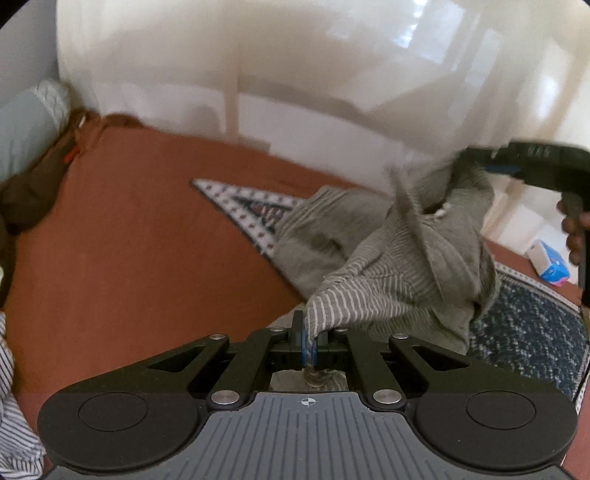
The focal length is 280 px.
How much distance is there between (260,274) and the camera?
30.6 centimetres

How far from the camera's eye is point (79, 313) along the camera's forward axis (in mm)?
207

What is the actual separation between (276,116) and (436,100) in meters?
0.269

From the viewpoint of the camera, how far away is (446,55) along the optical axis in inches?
11.42

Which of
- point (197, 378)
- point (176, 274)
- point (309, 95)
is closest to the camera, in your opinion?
point (197, 378)

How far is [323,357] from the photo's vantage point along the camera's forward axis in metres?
0.092

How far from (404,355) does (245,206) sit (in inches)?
12.75

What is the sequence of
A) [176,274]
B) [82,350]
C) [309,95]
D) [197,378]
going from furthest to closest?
1. [309,95]
2. [176,274]
3. [82,350]
4. [197,378]

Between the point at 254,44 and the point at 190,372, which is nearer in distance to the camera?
the point at 190,372

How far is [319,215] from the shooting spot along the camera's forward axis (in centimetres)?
33.2

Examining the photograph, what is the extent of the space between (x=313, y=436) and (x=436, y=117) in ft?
1.530

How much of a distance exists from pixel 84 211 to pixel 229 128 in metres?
0.293

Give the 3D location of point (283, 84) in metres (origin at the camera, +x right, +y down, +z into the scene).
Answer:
(-0.034, -0.264, 0.384)

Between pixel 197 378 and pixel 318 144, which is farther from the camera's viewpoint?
pixel 318 144

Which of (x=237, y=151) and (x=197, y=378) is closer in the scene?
(x=197, y=378)

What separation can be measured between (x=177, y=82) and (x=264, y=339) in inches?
19.41

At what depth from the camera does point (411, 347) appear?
0.081 meters

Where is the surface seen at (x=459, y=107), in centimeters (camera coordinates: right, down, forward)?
(24.9, -23.0, 34.8)

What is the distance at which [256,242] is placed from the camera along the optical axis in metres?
0.333

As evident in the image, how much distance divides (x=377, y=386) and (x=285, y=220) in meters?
0.290

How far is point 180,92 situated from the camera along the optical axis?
1.323ft

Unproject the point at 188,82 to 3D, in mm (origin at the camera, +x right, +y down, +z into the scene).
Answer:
(-207, -295, 389)

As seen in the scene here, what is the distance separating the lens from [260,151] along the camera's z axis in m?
0.472
